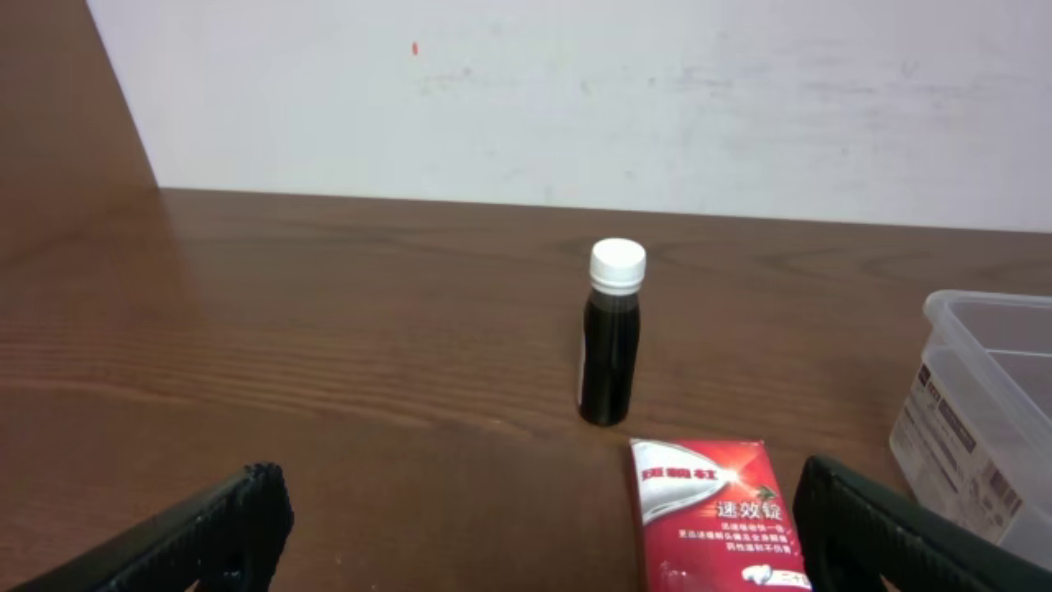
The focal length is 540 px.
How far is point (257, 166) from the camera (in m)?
0.644
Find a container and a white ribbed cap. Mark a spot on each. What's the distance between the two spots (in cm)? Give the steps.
Container: at (973, 426), depth: about 24.2 cm
White ribbed cap: at (618, 255), depth: about 28.8 cm
Offset across the image: about 17.5 cm
Depth offset = 28.8 - 24.2 = 4.6 cm
Straight-line distance = sqrt(offset across the image^2 + depth offset^2) = sqrt(17.5^2 + 4.6^2) = 18.1 cm
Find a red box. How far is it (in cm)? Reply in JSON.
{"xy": [720, 545], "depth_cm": 22.7}
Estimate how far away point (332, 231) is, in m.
0.570
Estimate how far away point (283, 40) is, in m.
0.562
